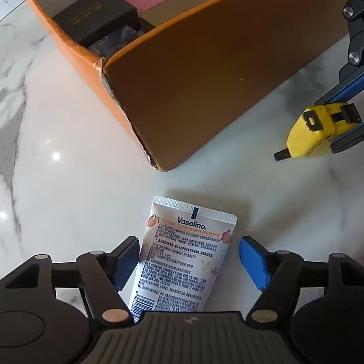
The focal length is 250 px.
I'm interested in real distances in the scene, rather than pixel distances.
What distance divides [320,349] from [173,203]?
0.13 meters

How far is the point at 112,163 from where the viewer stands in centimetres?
18.8

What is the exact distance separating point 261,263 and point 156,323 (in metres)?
0.06

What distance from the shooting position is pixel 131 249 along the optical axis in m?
0.13

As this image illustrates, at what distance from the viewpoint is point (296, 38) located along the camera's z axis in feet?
0.43

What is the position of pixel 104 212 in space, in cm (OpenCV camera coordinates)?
(-5.6, 2.2, 17.9)

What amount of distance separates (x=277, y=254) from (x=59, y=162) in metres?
0.18

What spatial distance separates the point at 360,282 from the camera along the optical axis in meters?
0.07

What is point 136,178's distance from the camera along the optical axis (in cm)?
18.3

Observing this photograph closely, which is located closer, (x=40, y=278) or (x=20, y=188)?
(x=40, y=278)

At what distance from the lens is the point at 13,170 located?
0.654 ft

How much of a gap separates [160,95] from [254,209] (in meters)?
0.10

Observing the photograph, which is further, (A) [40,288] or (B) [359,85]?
(B) [359,85]

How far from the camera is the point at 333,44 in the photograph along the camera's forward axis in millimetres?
194

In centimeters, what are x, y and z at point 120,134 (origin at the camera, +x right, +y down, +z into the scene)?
(-4.9, -3.7, 19.4)

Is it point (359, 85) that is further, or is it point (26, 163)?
point (26, 163)

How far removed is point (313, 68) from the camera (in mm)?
192
